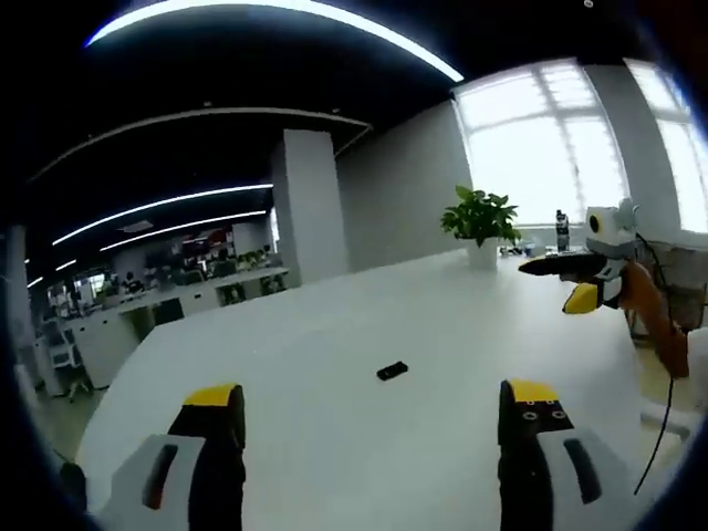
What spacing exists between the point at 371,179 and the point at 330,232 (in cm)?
111.8

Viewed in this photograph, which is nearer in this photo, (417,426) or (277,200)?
(417,426)

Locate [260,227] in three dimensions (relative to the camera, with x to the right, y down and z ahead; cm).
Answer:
(-225.8, -110.1, 470.4)

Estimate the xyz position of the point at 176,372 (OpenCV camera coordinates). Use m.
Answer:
(-0.342, 0.173, 0.299)

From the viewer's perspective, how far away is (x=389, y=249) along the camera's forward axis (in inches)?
129.44

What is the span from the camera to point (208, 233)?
4.07 m

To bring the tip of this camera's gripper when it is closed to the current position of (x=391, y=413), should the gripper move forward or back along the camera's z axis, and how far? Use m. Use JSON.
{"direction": "forward", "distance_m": 0.093}

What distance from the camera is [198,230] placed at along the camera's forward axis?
3952 mm

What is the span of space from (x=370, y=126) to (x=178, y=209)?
4037 millimetres

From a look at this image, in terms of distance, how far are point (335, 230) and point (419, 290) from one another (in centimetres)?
239.8

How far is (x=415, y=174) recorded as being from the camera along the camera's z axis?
105.94 inches

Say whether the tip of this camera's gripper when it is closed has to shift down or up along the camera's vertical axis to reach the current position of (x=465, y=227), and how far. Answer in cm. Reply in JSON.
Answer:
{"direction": "up", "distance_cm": 26.2}

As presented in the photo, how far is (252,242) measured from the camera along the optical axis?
4.55 meters

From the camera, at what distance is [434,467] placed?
0.448 feet

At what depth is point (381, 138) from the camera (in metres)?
2.96

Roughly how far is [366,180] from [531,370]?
3512 millimetres

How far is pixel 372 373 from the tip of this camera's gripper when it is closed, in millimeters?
194

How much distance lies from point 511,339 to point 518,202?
7.448 feet

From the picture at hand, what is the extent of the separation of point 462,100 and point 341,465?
10.254ft

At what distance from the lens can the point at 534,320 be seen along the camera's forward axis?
1.146 feet

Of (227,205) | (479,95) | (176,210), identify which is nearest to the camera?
(479,95)

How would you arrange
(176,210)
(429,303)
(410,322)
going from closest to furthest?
1. (410,322)
2. (429,303)
3. (176,210)

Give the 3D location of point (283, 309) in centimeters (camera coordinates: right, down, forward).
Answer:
(-24.2, 9.5, 67.7)

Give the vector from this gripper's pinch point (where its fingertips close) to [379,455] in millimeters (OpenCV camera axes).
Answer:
(17, 104, 37)

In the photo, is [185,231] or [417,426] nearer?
[417,426]

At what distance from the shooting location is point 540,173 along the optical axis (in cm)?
164.3
